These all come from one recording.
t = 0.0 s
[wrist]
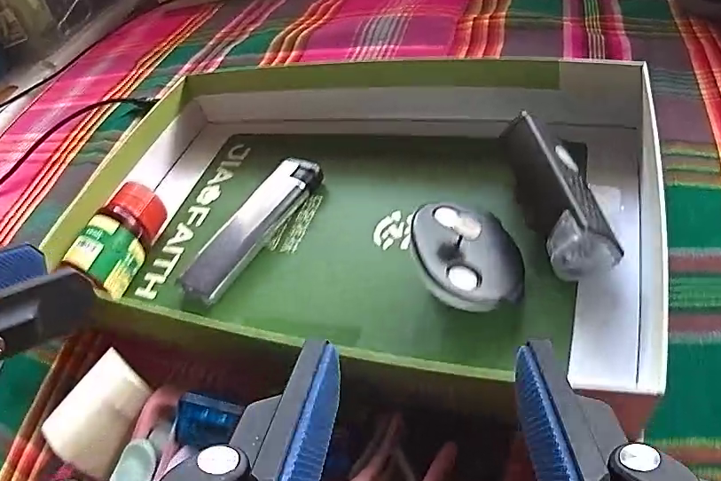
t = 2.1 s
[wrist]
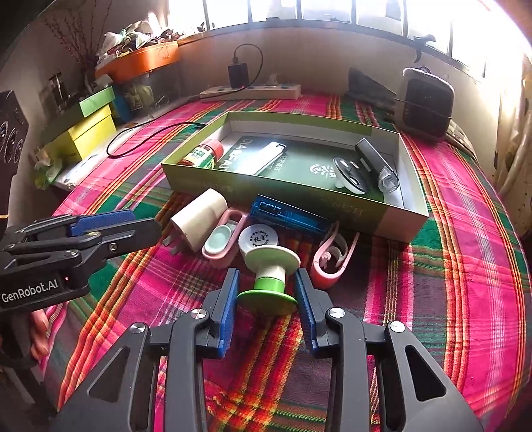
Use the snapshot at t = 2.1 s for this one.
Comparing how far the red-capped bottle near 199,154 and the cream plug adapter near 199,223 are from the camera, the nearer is the cream plug adapter.
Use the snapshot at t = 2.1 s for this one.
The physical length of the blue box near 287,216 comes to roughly 54 mm.
